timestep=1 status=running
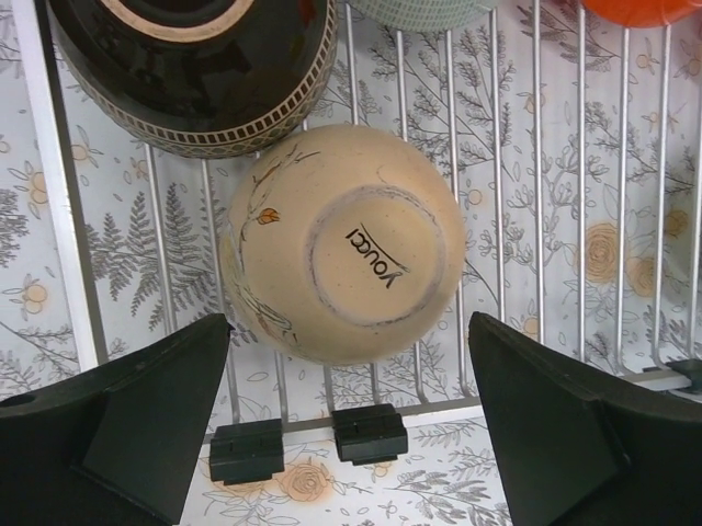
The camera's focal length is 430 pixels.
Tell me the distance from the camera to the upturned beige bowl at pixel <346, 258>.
14.4 cm

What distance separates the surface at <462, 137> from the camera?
25.3 cm

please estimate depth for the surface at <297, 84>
16.4 cm

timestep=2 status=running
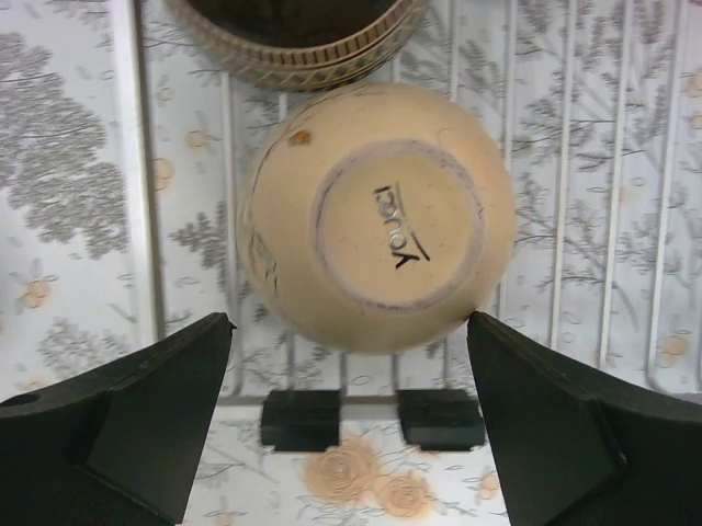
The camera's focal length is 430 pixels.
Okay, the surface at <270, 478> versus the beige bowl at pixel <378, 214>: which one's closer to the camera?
the beige bowl at pixel <378, 214>

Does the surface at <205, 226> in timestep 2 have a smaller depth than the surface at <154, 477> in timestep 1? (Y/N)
N

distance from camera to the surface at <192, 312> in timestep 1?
24.5 cm

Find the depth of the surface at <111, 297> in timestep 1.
23.7 cm

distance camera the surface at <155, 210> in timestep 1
23.3 cm

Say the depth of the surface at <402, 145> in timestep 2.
11.9 cm

